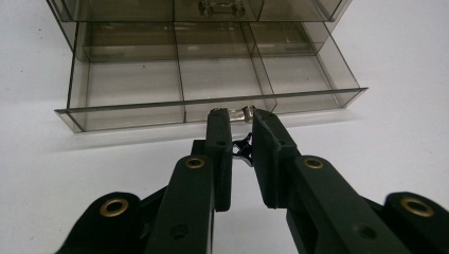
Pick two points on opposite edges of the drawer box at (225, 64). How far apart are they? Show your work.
Actual size: about 22.1 cm
Edge pixels: (71, 77), (339, 55)
Size in the image = sqrt((339 - 71)^2 + (77 - 55)^2) = 269 px
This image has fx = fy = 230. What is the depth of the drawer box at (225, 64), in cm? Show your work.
Depth = focal length * actual size / size in the image = 230 * 22.1 / 269 = 18.9 cm
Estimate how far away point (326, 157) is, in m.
0.18
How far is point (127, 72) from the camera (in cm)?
19.6
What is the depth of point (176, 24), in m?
0.23
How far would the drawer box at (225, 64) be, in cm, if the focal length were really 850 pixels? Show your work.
Depth = focal length * actual size / size in the image = 850 * 22.1 / 269 = 69.8 cm
